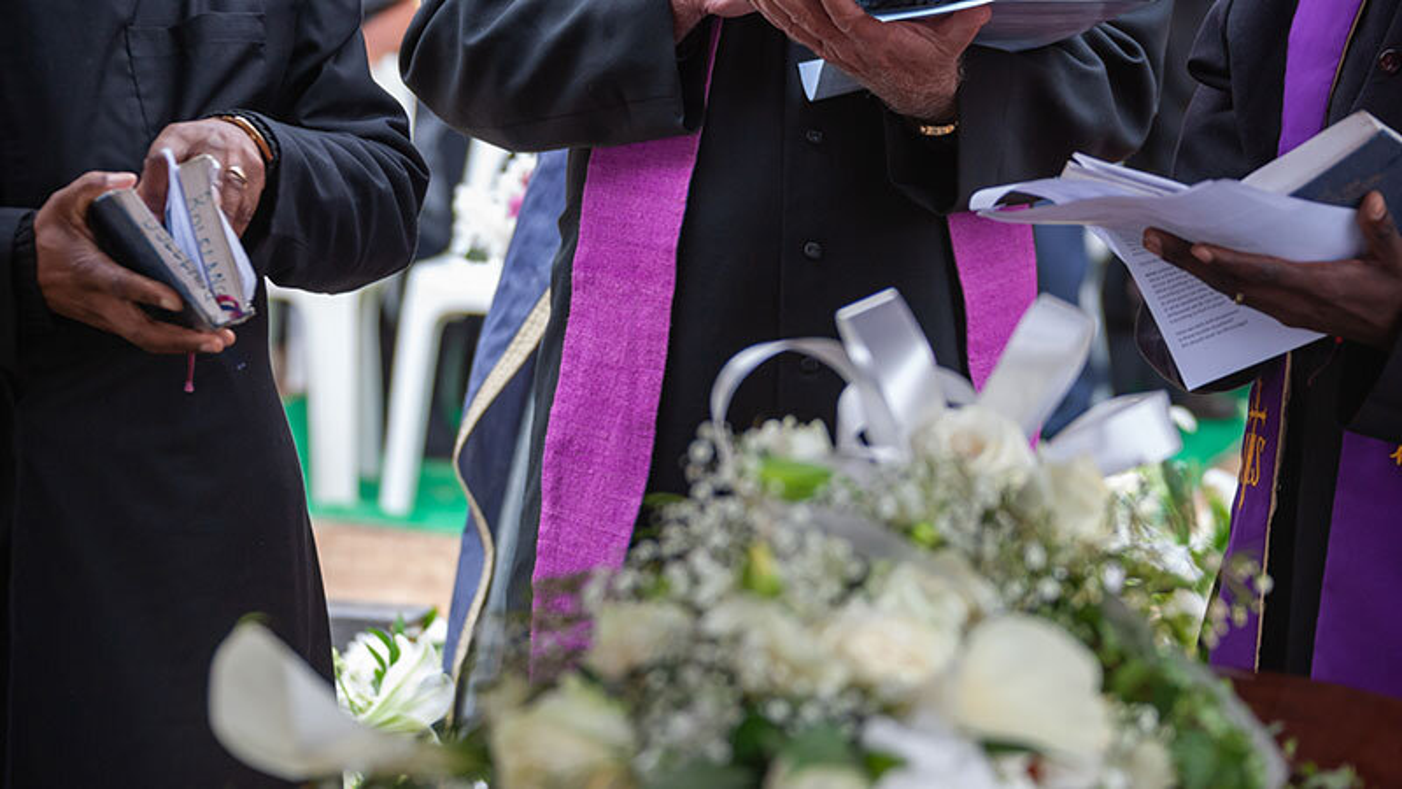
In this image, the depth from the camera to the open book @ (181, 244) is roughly 196.6 centimeters.
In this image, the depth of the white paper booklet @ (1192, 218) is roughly 183.8 centimeters.
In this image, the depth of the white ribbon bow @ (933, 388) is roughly 149.6 centimeters.
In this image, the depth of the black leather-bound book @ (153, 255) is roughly 195.4 centimeters.
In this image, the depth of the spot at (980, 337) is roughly 223.2 centimeters.
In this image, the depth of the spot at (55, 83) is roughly 207.2 centimeters.
